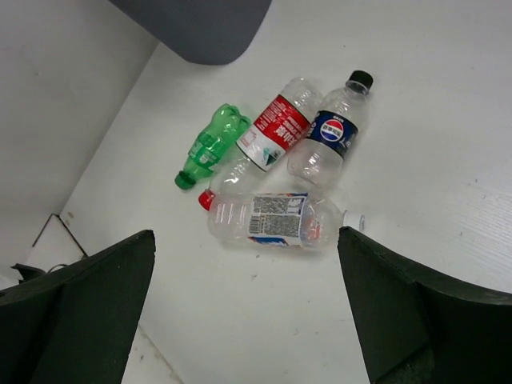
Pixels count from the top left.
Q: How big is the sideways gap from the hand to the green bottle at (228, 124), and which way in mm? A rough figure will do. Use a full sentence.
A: Taken left-right from the claw, the green bottle is located 36 mm to the left.
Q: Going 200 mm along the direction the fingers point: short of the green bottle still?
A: yep
